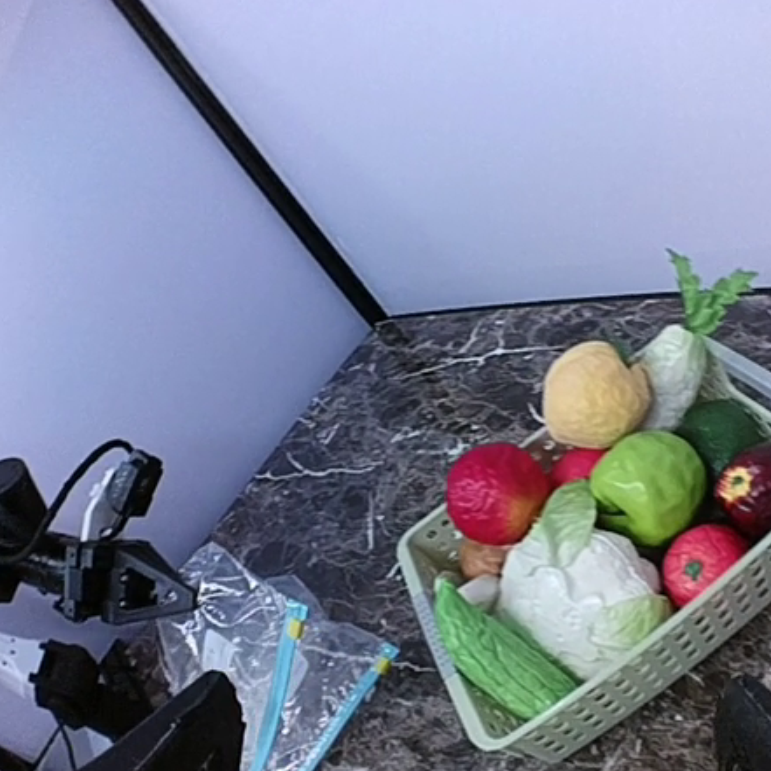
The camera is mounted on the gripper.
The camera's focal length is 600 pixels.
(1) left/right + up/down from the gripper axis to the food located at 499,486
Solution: To line the gripper up with the food located at 499,486 in its own frame, it should move 14 mm to the right and 131 mm down.
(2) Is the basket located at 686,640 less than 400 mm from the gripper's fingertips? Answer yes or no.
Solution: Yes.
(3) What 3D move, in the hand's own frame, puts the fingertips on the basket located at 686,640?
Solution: Shift 124 mm to the right, 176 mm down and 172 mm forward.
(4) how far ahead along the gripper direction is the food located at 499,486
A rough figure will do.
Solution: It's 276 mm.
